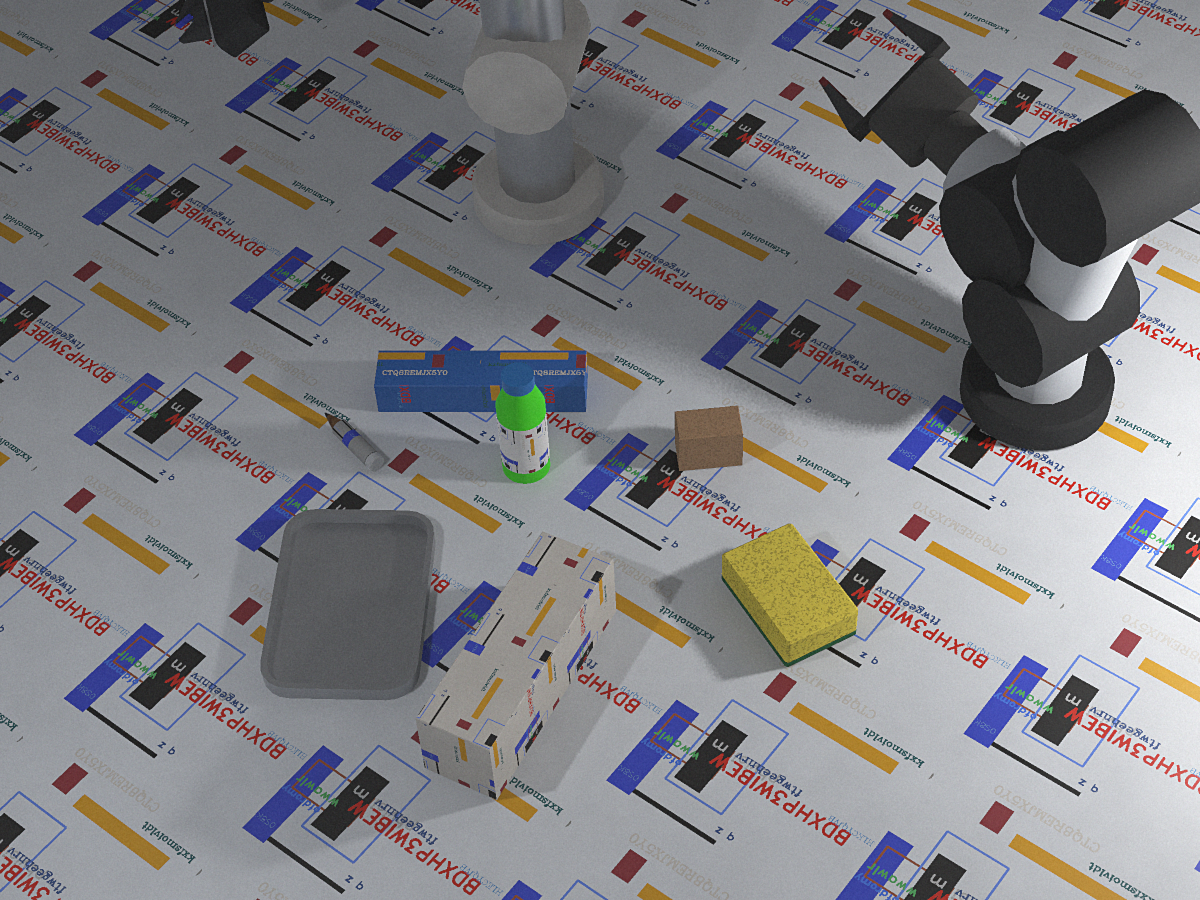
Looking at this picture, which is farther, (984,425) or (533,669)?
(984,425)

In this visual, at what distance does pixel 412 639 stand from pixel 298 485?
21.8cm

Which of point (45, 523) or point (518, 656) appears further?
point (45, 523)

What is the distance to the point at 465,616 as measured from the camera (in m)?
1.942

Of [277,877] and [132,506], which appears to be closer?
[277,877]

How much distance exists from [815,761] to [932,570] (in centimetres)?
23.1

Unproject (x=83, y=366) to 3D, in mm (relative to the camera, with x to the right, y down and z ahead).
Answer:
(-515, -83, 2155)

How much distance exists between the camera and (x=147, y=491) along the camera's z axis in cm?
204.8

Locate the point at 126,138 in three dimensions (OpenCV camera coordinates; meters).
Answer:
(-0.520, -0.342, 2.372)

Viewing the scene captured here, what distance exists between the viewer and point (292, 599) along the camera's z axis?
195.7 cm

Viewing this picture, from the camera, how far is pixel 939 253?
2213 mm

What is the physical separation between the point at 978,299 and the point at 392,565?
0.588m

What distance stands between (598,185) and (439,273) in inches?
7.48

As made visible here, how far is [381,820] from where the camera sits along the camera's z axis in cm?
181.0

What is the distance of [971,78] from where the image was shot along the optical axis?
7.822 feet

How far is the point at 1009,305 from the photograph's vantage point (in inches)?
76.18

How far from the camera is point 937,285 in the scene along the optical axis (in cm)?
218.4
